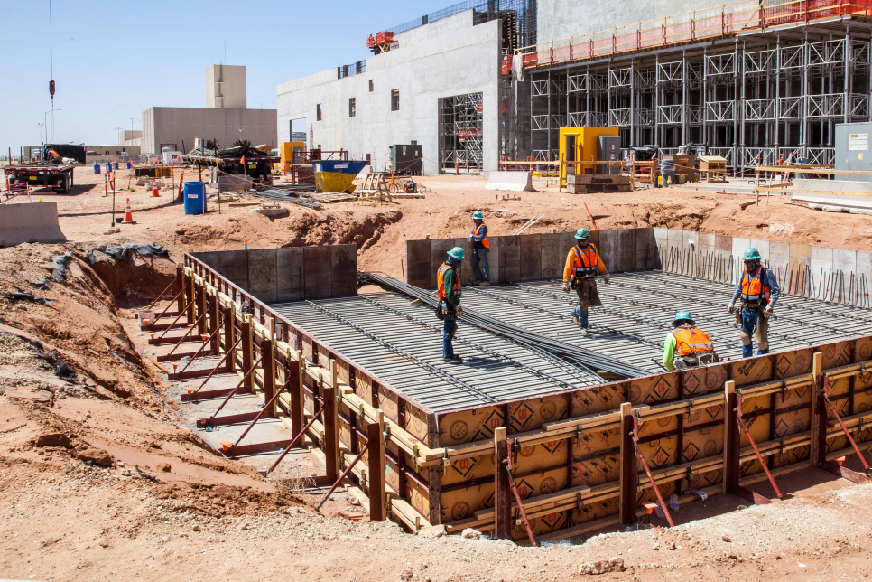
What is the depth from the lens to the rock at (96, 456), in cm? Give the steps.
Edge pixels: (76, 451), (112, 463)
Actual size across the view ≈ 28.3 cm
Size in the image = √((112 - 76)² + (463 - 451)²) = 38 px
Focal length ≈ 750 px
Distance = focal length × actual size / size in the image = 750 × 28.3 / 38 = 558.6 cm
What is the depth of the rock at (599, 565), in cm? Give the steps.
Edge pixels: (579, 569), (624, 563)
Actual size across the view ≈ 28.7 cm
Size in the image = √((624 - 579)² + (569 - 563)²) = 45 px
Distance = focal length × actual size / size in the image = 750 × 28.7 / 45 = 478.3 cm
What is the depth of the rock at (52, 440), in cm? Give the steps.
Edge pixels: (35, 440), (70, 440)
Actual size across the view ≈ 27.1 cm
Size in the image = 70 - 35 = 35 px
Distance = focal length × actual size / size in the image = 750 × 27.1 / 35 = 580.7 cm
